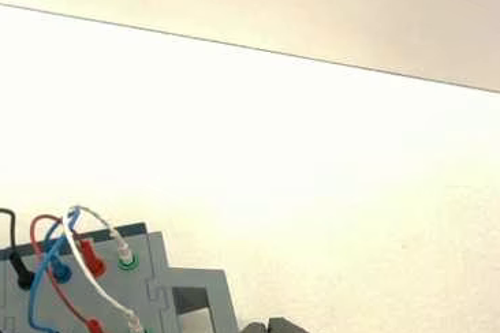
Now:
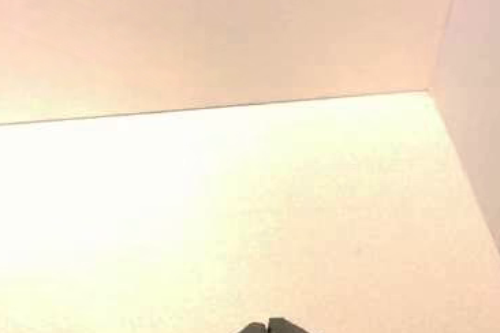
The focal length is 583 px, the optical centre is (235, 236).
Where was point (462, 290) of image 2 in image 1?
out of view
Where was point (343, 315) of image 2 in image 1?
out of view
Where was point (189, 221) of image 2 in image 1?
[410, 195]
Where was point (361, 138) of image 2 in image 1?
out of view
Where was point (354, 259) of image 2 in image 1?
out of view
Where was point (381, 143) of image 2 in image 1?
out of view
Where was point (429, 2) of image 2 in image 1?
out of view
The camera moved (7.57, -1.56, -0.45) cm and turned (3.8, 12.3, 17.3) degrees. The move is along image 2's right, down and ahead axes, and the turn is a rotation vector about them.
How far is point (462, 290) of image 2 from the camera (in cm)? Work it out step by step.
In image 1: out of view, so can't triangulate
Depth ~ 50.3 cm
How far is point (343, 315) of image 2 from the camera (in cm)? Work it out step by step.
In image 1: out of view, so can't triangulate
Depth ~ 49.1 cm
